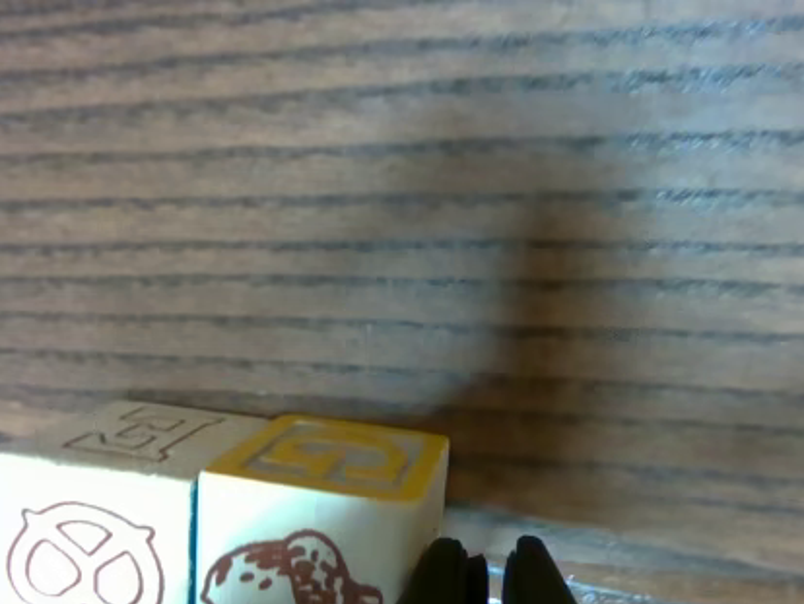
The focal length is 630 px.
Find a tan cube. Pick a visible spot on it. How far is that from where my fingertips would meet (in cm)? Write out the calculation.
Where the fingertips would meet: at (465, 574), depth ≈ 9.5 cm
Tan cube: at (321, 498), depth ≈ 8.3 cm
Ahead = object depth - fingertip depth = 8.3 - 9.5 = -1.2 cm
Right of the fingertips ≈ -1.9 cm
Down from the fingertips ≈ -1.4 cm
Straight-line distance = √(ahead² + right² + down²) = √((-1.2)² + (-1.9)² + (-1.4)²) = 2.6 cm
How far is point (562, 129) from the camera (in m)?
0.098
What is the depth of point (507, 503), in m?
0.109
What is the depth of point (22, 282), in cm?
11.3
